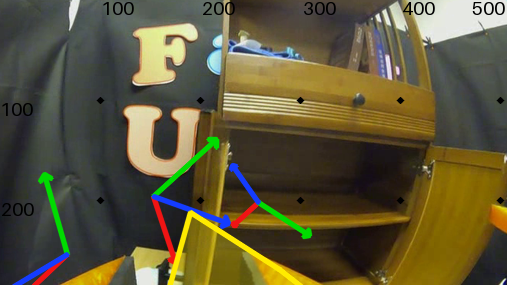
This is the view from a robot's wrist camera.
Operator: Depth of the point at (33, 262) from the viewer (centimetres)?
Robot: 52.9cm.
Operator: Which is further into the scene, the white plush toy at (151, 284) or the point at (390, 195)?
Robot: The point at (390, 195).
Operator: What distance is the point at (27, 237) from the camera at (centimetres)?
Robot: 53.0cm.
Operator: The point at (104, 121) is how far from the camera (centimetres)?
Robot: 87.8cm.
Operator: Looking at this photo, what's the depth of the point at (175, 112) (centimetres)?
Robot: 89.2cm.
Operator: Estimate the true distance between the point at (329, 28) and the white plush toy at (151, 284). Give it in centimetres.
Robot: 121.0cm.
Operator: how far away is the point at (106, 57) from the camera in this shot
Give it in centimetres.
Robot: 87.0cm.
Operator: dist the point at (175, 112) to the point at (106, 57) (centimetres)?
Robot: 44.2cm.
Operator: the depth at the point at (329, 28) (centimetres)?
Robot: 89.5cm.
